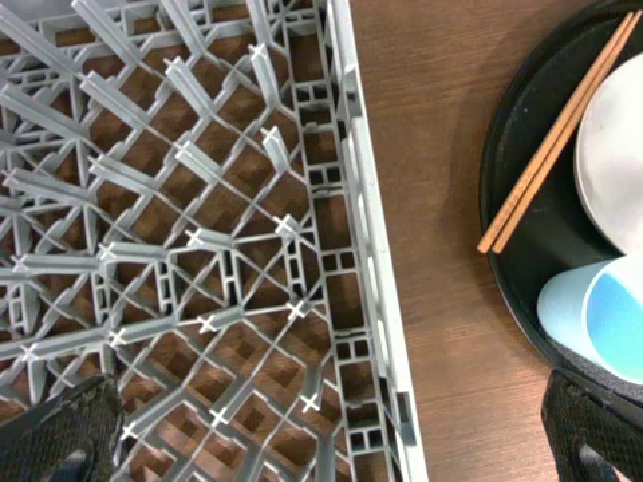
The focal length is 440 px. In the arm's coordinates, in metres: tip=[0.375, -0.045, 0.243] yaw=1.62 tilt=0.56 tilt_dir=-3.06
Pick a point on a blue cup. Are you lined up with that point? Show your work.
Blue cup: at (631, 315)
Spot straight below the gripper: (338, 318)
Gap right in the image: about 0.206 m
Gap up in the image: about 0.008 m
Image right, in the arm's axes = (cos(yaw), sin(yaw)) = (cos(1.62), sin(1.62)) = (-0.049, 0.999)
Image up, in the arm's axes = (-sin(yaw), cos(yaw)) = (-0.999, -0.049)
Move = gap right * image right + gap up * image up = 0.206 * (-0.049, 0.999) + 0.008 * (-0.999, -0.049) = (-0.018, 0.205) m
Target = tip + move = (0.375, -0.045) + (-0.018, 0.205) = (0.357, 0.160) m
Distance to move = sqrt((-0.018)^2 + 0.205^2) = 0.206 m
Lined up (within 0.02 m)? 0.206 >= 0.02, so no
